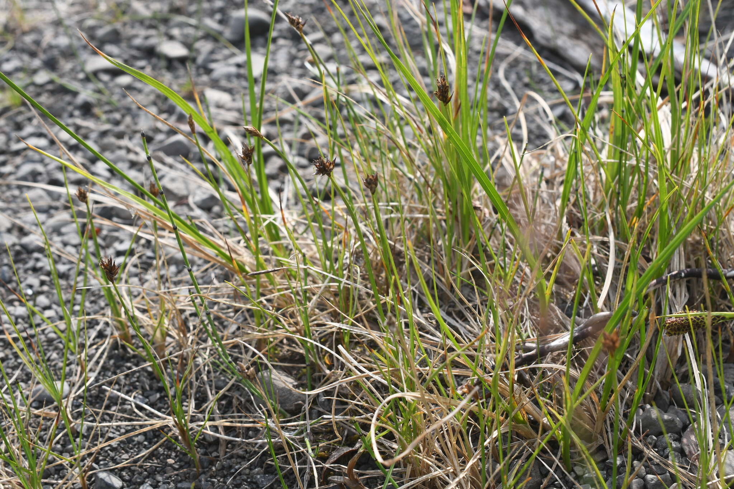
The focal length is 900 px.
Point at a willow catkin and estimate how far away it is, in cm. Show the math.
Pixel: (688, 323)
Edge pixels: (663, 327), (725, 317)
Apparent size = √((725 - 663)² + (327 - 317)²) = 63 px
Actual size ≈ 3.0 cm
Depth = focal length × actual size / apparent size = 900 × 3.0 / 63 = 42.9 cm
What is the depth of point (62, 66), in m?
0.80
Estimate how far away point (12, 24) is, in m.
0.87
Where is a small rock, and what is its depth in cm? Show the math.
Pixel: (252, 21)
Edge pixels: (224, 34), (269, 17)
Apparent size = √((269 - 224)² + (34 - 17)²) = 48 px
Actual size ≈ 4.4 cm
Depth = focal length × actual size / apparent size = 900 × 4.4 / 48 = 82.5 cm
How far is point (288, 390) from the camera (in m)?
0.50
